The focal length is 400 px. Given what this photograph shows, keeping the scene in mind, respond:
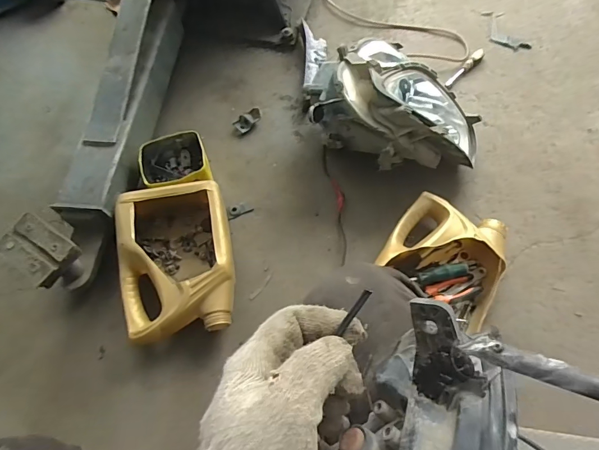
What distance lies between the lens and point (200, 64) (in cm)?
107.5

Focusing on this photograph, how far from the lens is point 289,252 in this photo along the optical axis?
2.740 ft

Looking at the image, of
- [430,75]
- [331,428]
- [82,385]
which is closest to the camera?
[331,428]

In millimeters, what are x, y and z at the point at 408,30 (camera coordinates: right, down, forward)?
(303, -542, 1112)

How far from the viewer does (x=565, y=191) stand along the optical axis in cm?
88.6

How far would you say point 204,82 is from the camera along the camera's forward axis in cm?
104.0

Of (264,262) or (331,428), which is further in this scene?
(264,262)

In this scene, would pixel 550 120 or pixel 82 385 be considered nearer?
pixel 82 385

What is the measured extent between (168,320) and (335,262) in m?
0.349

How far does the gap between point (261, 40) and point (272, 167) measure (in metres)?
0.419

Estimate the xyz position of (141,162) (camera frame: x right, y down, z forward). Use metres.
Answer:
(-0.330, -0.130, 0.826)

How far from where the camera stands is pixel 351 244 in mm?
808

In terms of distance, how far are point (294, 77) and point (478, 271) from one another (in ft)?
2.135

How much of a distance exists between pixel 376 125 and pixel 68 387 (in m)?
0.764

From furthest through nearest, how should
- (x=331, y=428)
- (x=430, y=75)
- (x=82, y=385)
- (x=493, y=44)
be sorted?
(x=493, y=44) > (x=430, y=75) > (x=82, y=385) > (x=331, y=428)

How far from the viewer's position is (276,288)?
0.822 metres

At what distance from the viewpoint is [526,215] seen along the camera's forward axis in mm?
840

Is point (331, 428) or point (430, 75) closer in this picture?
point (331, 428)

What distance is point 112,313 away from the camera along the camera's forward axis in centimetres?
76.8

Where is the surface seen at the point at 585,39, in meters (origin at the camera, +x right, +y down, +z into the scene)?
(0.763, -0.494, 1.068)

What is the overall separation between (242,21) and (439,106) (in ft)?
1.935

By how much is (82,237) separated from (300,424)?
2.359ft

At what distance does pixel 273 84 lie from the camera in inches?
40.69
